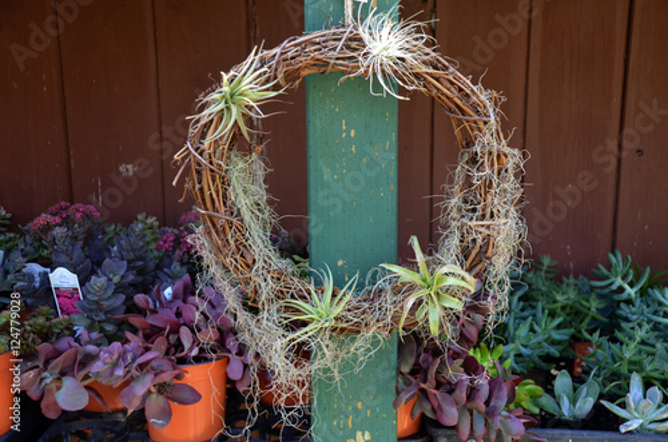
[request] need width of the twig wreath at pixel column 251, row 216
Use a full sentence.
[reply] The twig wreath at pixel column 251, row 216 is approximately 41.8 cm in width.
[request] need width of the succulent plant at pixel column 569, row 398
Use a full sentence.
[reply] The succulent plant at pixel column 569, row 398 is approximately 9.0 cm in width.
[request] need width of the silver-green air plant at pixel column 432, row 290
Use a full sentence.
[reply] The silver-green air plant at pixel column 432, row 290 is approximately 9.7 cm in width.
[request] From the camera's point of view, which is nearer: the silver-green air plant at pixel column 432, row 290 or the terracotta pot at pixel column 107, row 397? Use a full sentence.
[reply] In the depth comparison of the silver-green air plant at pixel column 432, row 290 and the terracotta pot at pixel column 107, row 397, the closer one is the silver-green air plant.
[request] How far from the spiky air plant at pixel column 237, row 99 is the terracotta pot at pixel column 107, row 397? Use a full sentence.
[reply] The terracotta pot at pixel column 107, row 397 and the spiky air plant at pixel column 237, row 99 are 46.8 cm apart.
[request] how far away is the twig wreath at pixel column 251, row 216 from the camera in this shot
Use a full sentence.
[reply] From the lens, the twig wreath at pixel column 251, row 216 is about 96.6 cm away.
